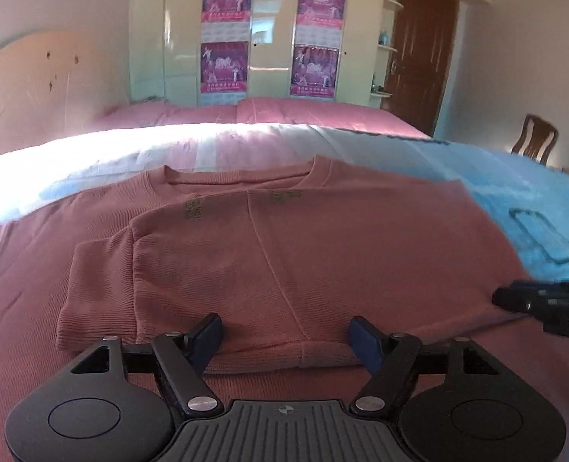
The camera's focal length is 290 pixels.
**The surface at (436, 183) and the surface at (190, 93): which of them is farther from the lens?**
The surface at (190, 93)

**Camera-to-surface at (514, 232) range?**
249 mm

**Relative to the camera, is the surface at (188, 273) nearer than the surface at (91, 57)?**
Yes

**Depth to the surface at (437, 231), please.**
227 mm

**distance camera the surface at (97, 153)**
334 mm

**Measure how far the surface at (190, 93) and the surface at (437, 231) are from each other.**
2324 mm

